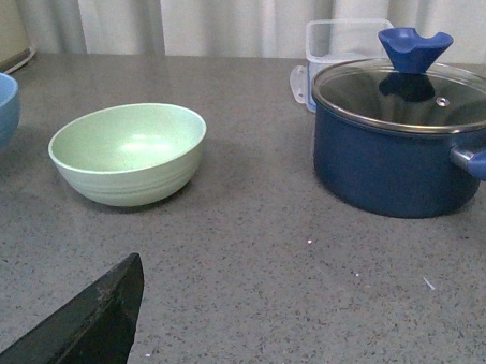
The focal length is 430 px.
Suppose you stand behind the camera facing the same way. Which shoulder, right or left, is the green bowl at (127, 156) farther from? Answer: right
If you read the photo like a line of English text, does the green bowl at (127, 156) come after or before the middle? Answer: before
